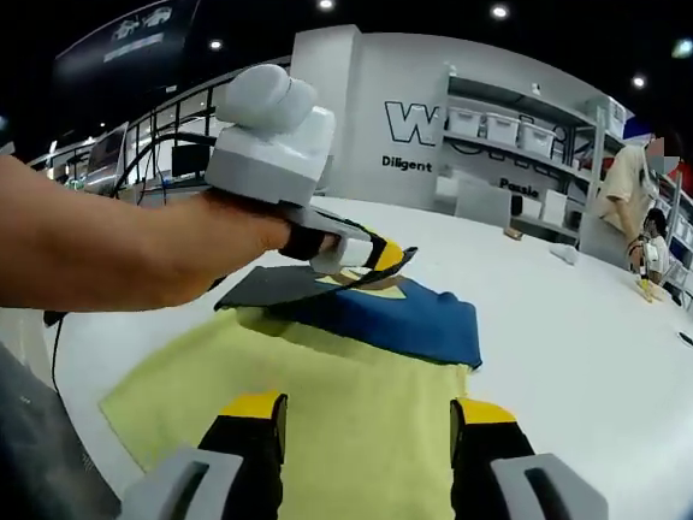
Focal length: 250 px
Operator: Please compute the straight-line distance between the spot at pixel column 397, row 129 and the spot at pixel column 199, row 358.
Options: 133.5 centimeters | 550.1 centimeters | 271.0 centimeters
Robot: 271.0 centimeters
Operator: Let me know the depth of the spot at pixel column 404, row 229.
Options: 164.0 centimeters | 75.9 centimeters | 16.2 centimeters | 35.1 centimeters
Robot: 75.9 centimeters
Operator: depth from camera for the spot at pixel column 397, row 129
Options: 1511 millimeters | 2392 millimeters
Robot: 2392 millimeters
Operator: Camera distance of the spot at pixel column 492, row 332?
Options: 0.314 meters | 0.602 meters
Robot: 0.314 meters
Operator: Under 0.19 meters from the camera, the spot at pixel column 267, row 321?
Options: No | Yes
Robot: No
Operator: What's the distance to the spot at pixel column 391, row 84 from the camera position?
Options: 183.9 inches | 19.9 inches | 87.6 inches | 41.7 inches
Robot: 87.6 inches
